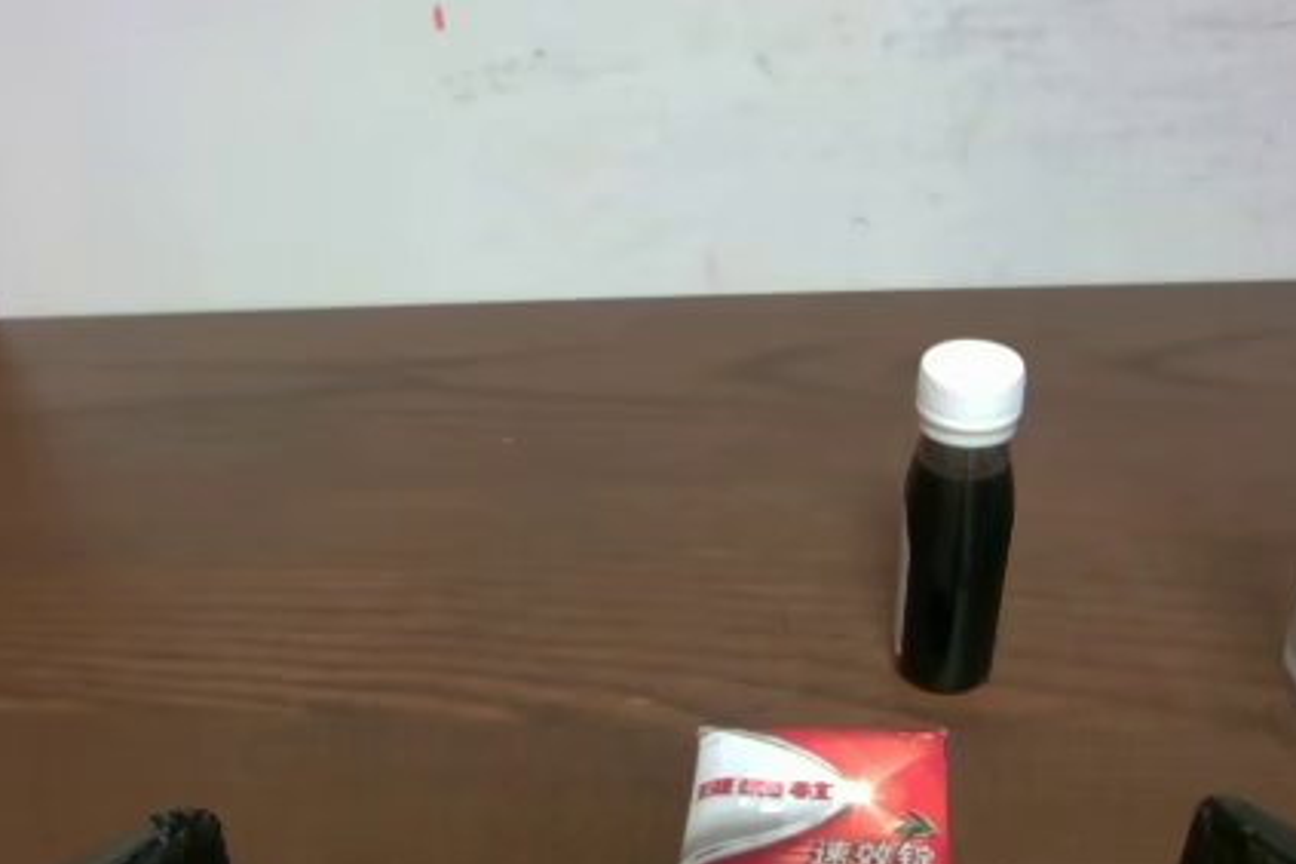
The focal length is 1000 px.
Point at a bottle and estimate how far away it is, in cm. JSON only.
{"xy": [957, 525], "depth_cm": 29.6}
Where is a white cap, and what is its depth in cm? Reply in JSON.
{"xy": [969, 372], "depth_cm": 27.4}
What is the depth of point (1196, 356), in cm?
50.2
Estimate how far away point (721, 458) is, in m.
0.455
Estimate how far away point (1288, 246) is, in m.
0.551
